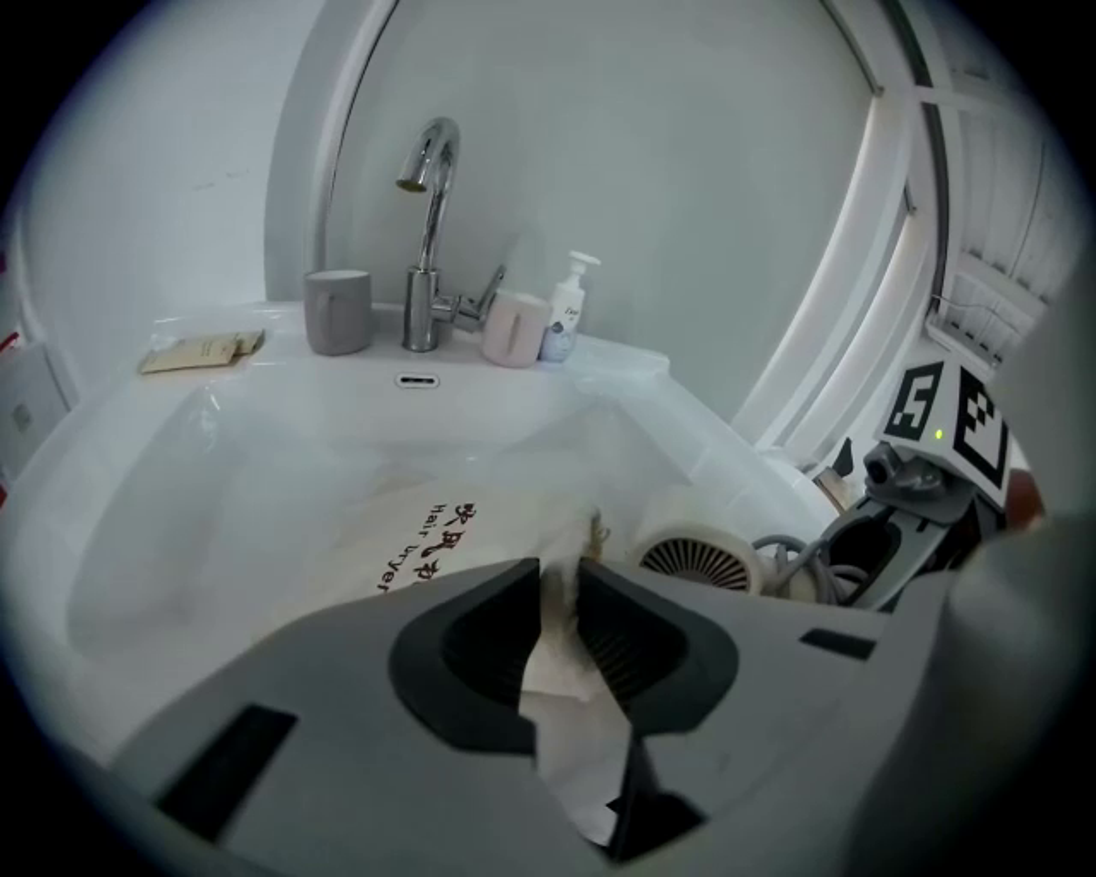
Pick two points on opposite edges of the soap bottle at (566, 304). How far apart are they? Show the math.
Real size: about 16.5 cm
Edges: (551, 362), (581, 254)
Size in the image = sqrt((581 - 551)^2 + (362 - 254)^2) = 112 px
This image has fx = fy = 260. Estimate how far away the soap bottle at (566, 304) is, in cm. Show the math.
Distance from the camera = focal length * real size / size in the image = 260 * 16.5 / 112 = 38.3 cm
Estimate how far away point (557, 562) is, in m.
0.11
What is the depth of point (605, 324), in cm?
59.9
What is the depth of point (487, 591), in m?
0.07
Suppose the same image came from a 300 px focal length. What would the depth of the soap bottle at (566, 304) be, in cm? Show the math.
Distance from the camera = focal length * real size / size in the image = 300 * 16.5 / 112 = 44.2 cm
